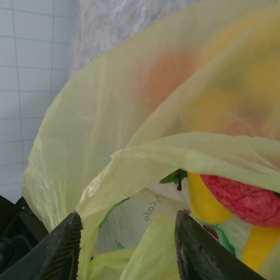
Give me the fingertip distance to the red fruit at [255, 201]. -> 7.7 centimetres
